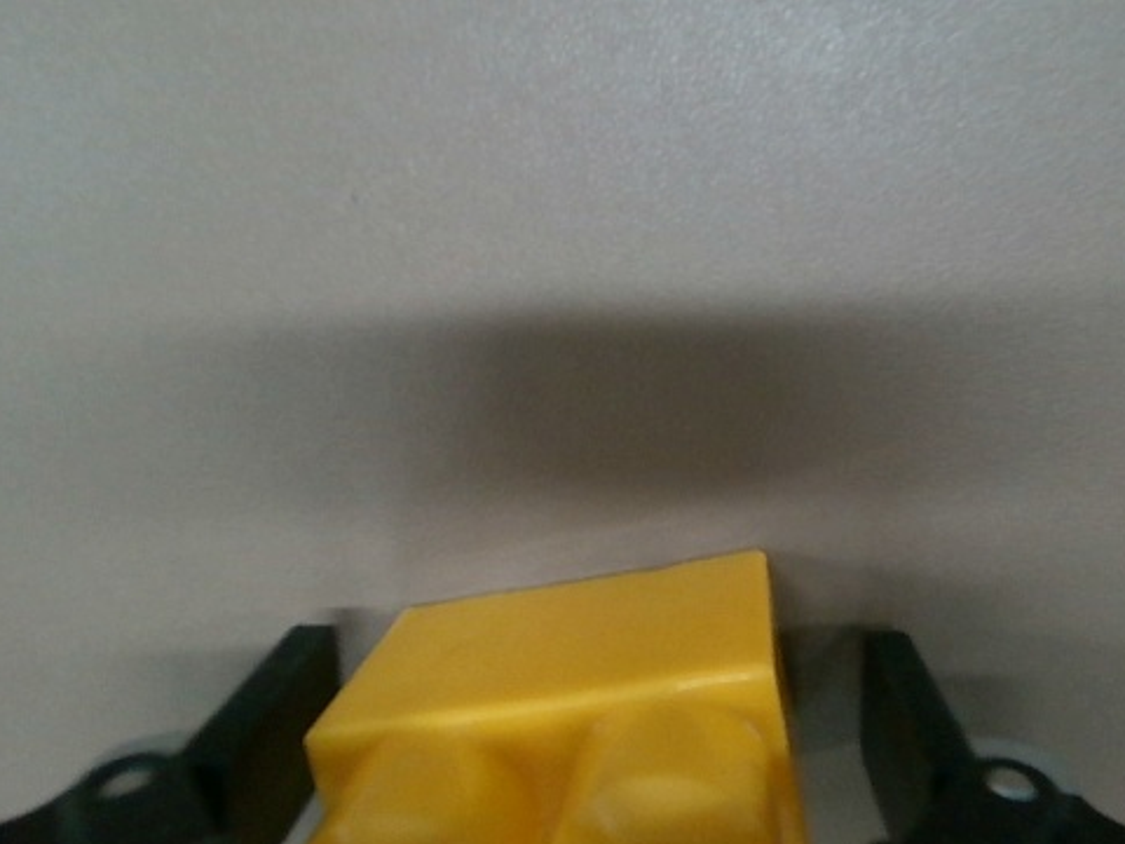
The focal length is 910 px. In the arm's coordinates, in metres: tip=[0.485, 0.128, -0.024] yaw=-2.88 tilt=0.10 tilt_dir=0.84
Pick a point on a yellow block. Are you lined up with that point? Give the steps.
Yellow block: pixel (594, 718)
Where the gripper would land: (604, 651)
Offset right in the image ≈ 0.006 m
Offset up in the image ≈ 0.015 m, ignoring height (the point only appears below the landing spot because of the viewpoint)
Image right, in the arm's axes = (cos(yaw), sin(yaw)) = (cos(-2.88), sin(-2.88)) = (-0.966, -0.259)
Image up, in the arm's axes = (-sin(yaw), cos(yaw)) = (0.259, -0.966)
Move = offset right · image right + offset up · image up = 0.006 · (-0.966, -0.259) + 0.015 · (0.259, -0.966) = (-0.002, -0.016) m
Target = tip + move = (0.485, 0.128) + (-0.002, -0.016) = (0.483, 0.112) m
Length of the move = √((-0.002)² + (-0.016)²) = 0.016 m
Lined up (within 0.02 m)? 0.016 < 0.02, so yes
